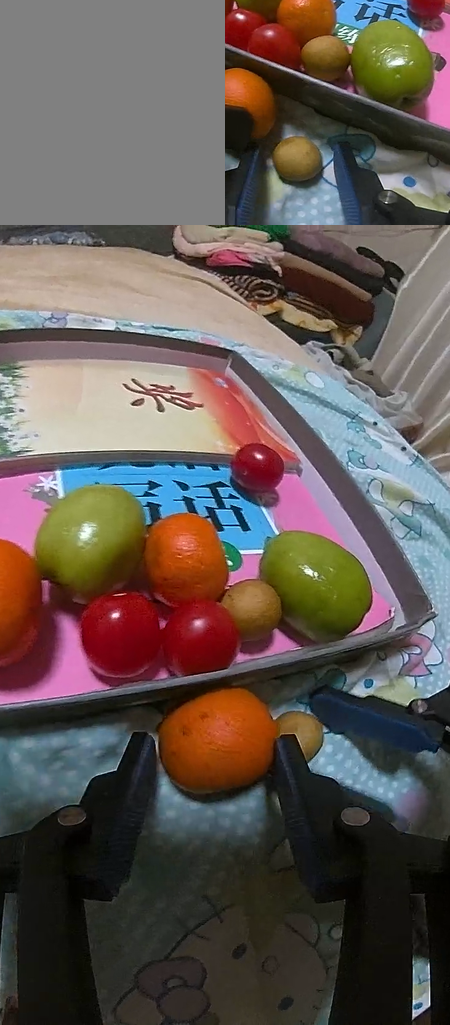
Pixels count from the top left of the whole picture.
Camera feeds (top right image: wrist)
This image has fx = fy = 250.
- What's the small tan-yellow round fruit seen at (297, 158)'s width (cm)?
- ~2.3 centimeters
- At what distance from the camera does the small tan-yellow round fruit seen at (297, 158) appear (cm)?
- ~11.0 centimeters
